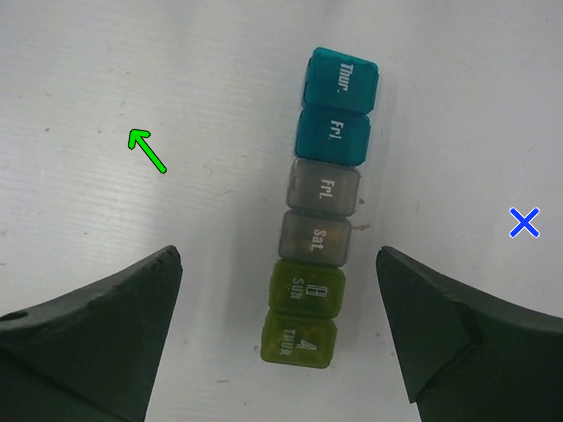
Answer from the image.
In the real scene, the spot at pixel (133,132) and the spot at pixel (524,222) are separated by 25.5 centimeters, point to point.
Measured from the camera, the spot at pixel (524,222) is 22.4 centimeters away.
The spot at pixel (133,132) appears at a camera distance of 20.1 centimeters.
